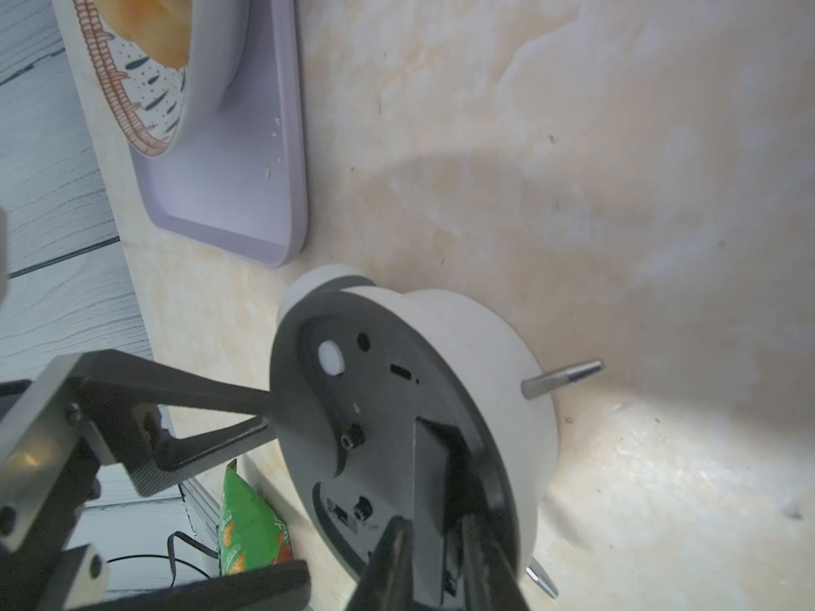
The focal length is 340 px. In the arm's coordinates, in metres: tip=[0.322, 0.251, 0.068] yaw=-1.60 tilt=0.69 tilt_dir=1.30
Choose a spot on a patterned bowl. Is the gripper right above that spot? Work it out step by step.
Patterned bowl: at (161, 100)
Spot straight below the gripper: (439, 520)
Gap right in the image: about -0.249 m
Gap up in the image: about 0.139 m
Image right, in the arm's axes = (cos(yaw), sin(yaw)) = (cos(-1.60), sin(-1.60)) = (-0.029, -1.000)
Image up, in the arm's axes = (-sin(yaw), cos(yaw)) = (1.000, -0.029)
Move = gap right * image right + gap up * image up = -0.249 * (-0.029, -1.000) + 0.139 * (1.000, -0.029) = (0.146, 0.245) m
Target = tip + move = (0.322, 0.251) + (0.146, 0.245) = (0.468, 0.496) m
Length of the move = sqrt(0.146^2 + 0.245^2) = 0.285 m
Lined up (within 0.02 m)? 0.285 >= 0.02, so no
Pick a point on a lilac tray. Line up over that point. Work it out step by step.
Lilac tray: at (222, 192)
Spot straight below the gripper: (439, 520)
Gap right in the image: about -0.237 m
Gap up in the image: about 0.087 m
Image right, in the arm's axes = (cos(yaw), sin(yaw)) = (cos(-1.60), sin(-1.60)) = (-0.029, -1.000)
Image up, in the arm's axes = (-sin(yaw), cos(yaw)) = (1.000, -0.029)
Move = gap right * image right + gap up * image up = -0.237 * (-0.029, -1.000) + 0.087 * (1.000, -0.029) = (0.094, 0.234) m
Target = tip + move = (0.322, 0.251) + (0.094, 0.234) = (0.416, 0.485) m
Length of the move = sqrt(0.094^2 + 0.234^2) = 0.252 m
Lined up before the move (within 0.02 m)? 0.252 >= 0.02, so no
